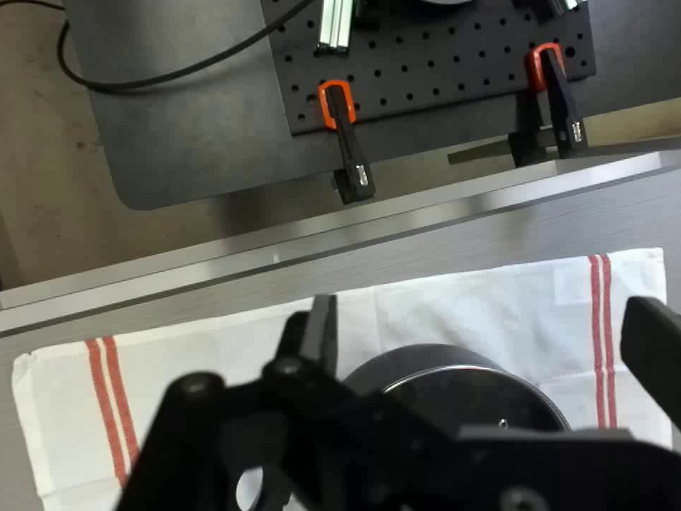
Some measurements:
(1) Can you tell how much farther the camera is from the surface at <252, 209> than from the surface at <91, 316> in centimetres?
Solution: 101.8cm
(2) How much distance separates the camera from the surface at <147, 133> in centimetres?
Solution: 48.4cm
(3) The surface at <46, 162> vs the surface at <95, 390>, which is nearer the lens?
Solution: The surface at <95, 390>
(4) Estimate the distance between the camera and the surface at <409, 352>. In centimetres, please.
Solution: 50.7cm
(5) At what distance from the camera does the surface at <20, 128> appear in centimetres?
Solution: 146.1cm
